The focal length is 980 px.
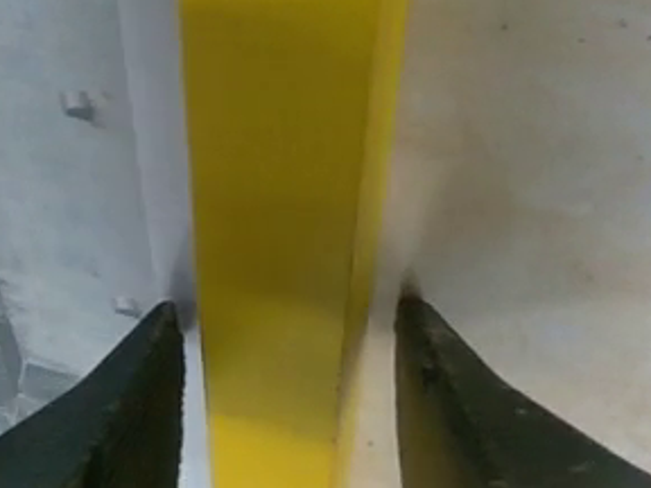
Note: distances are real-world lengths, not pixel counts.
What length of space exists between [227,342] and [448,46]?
0.053m

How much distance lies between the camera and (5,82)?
13.1cm

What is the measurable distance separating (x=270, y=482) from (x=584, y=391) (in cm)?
5.3

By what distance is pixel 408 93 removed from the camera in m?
0.120

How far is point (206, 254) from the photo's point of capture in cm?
12.6

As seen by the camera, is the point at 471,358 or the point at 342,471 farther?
the point at 342,471

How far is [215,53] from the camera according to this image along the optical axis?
4.06 inches

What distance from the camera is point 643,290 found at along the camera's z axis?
13.3 centimetres

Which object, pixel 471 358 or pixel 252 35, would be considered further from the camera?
pixel 471 358

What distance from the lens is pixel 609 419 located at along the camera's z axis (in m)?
0.155

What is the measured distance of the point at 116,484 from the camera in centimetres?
8.6

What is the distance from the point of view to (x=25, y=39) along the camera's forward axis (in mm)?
124

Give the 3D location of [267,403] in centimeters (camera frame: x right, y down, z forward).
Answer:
(-0.9, 2.4, 14.7)

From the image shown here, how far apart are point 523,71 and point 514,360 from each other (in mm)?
54

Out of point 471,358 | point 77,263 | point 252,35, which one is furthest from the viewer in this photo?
point 77,263

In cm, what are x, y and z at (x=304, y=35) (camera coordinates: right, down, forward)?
(-0.2, -2.1, 9.9)

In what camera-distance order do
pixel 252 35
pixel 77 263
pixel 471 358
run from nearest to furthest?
pixel 252 35 < pixel 471 358 < pixel 77 263

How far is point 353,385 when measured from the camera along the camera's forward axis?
15.3cm

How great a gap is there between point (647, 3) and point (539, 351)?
0.201ft

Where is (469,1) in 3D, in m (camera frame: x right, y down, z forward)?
(0.016, -0.027, 0.108)

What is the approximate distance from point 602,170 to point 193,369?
0.255 feet

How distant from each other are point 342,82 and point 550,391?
2.90 inches
